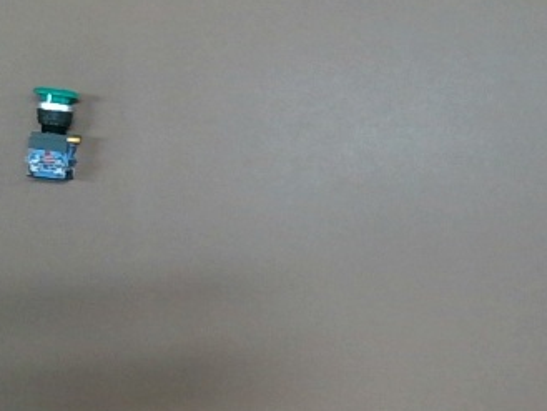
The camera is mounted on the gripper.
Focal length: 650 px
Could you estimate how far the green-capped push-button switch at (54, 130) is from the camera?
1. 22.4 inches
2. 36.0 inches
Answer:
1
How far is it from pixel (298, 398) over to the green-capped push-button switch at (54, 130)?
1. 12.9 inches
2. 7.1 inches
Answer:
1
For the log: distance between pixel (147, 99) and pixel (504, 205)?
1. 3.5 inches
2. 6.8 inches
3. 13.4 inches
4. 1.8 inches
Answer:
3
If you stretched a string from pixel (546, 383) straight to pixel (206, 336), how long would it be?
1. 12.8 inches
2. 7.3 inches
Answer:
1
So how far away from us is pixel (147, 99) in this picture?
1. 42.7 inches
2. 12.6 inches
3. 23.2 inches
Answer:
3
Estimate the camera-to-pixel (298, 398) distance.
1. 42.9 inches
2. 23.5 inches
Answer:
2
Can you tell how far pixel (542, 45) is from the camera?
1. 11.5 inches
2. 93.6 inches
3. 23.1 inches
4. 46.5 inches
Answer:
3
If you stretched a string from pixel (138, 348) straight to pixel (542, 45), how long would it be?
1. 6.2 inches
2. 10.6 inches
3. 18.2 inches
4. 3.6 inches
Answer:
3
